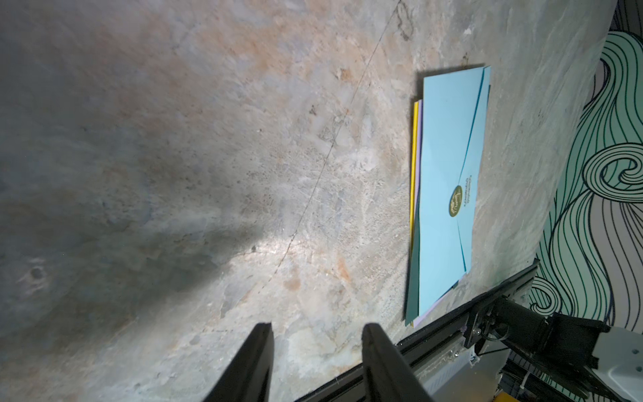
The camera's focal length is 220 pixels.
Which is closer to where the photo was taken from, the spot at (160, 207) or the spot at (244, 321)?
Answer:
the spot at (160, 207)
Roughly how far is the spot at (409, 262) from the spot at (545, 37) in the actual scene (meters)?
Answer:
about 0.323 m
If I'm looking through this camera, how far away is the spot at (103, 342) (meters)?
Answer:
about 0.096 m
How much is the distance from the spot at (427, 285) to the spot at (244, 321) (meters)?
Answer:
about 0.203 m
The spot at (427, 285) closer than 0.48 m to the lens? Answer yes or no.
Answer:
yes
